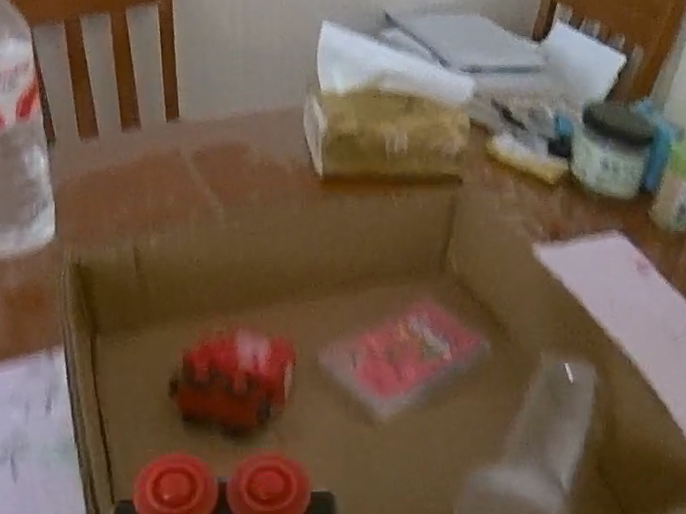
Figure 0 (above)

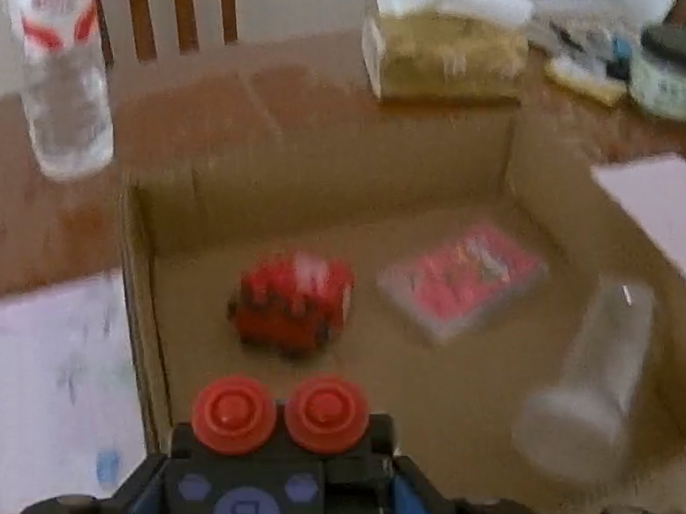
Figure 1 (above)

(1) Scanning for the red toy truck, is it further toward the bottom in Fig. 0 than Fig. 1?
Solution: Yes.
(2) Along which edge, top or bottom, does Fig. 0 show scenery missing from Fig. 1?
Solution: Top.
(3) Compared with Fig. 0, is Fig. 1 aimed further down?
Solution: Yes.
